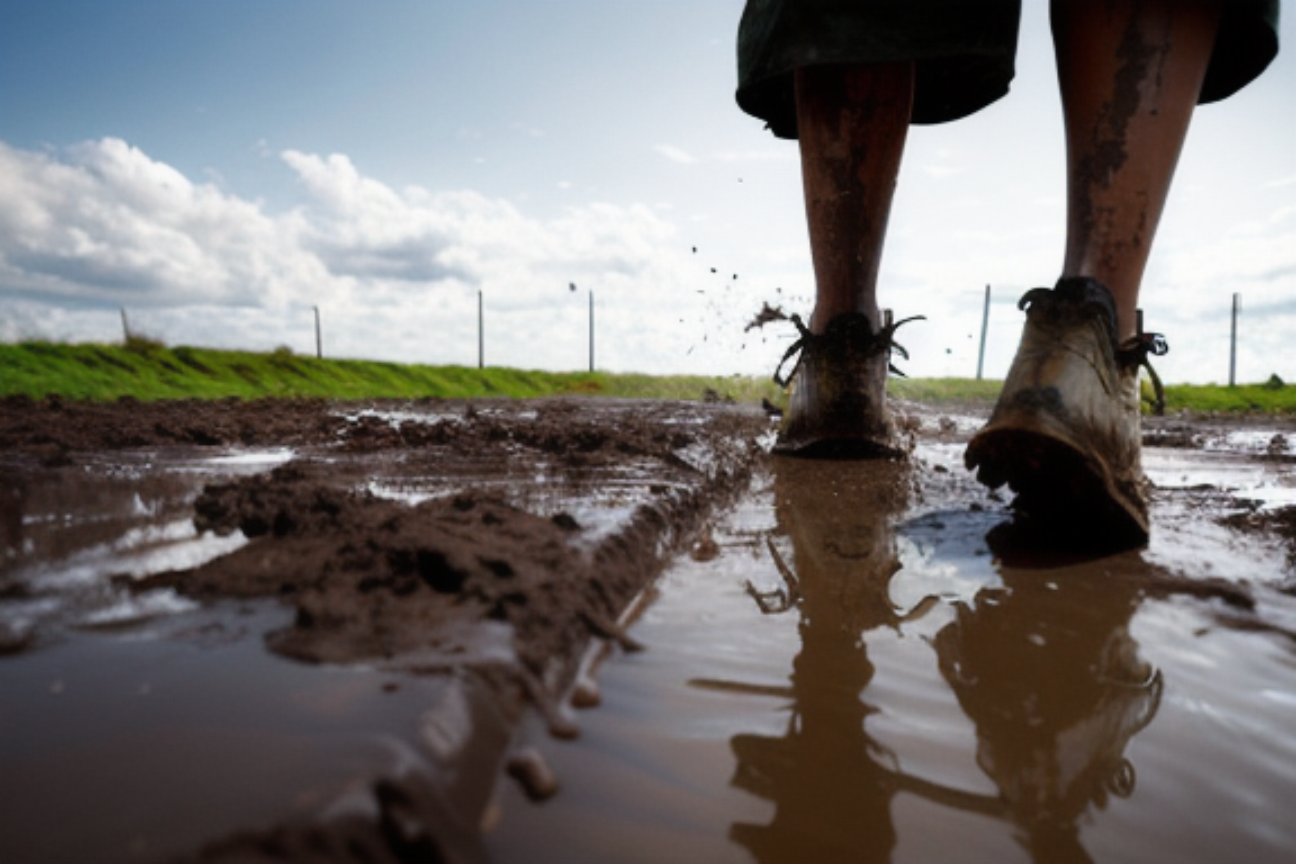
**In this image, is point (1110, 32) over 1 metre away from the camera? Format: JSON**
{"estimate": false}

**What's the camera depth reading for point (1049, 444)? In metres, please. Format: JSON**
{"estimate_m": 0.521}

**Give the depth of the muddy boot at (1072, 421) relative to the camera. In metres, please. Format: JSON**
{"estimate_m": 0.530}

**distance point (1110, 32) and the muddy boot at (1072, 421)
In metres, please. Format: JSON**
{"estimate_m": 0.260}

